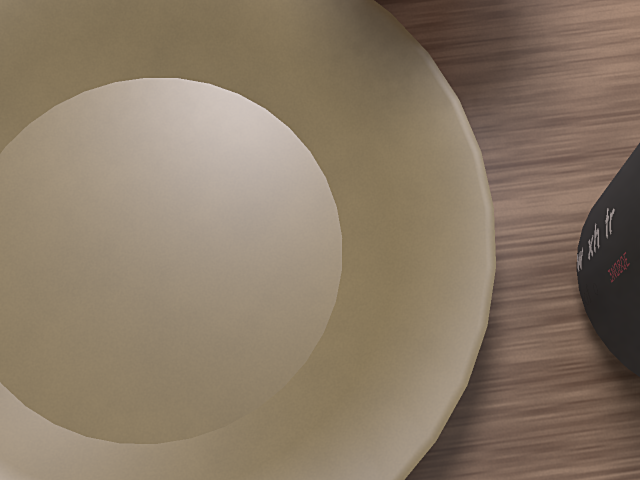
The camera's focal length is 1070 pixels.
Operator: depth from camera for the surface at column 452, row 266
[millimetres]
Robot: 323 mm
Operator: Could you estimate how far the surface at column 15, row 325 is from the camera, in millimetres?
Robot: 332 mm
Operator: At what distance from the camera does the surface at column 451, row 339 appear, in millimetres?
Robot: 314 mm
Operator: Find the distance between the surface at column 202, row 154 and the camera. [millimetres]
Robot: 350 mm
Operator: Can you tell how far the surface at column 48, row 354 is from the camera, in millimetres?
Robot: 329 mm
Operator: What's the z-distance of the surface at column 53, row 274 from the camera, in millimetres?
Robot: 337 mm
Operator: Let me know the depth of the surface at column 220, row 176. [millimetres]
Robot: 347 mm
